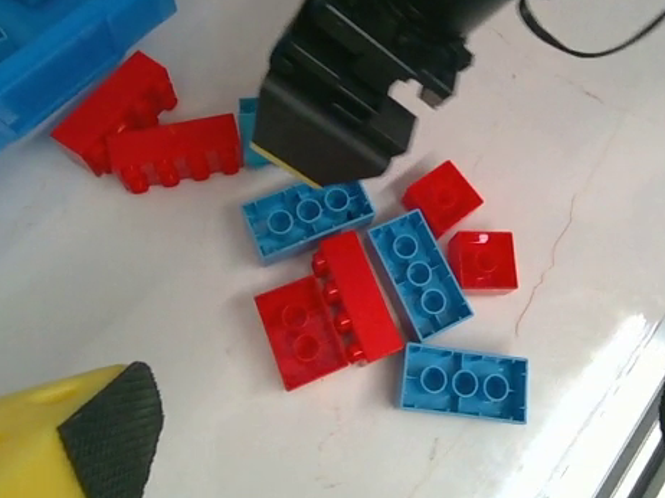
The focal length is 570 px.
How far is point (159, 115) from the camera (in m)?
0.33
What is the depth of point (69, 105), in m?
0.31
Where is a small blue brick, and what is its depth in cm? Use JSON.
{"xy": [425, 287], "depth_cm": 29.7}
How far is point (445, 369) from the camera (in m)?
0.28
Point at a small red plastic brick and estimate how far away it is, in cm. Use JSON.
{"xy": [128, 102], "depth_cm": 29.4}
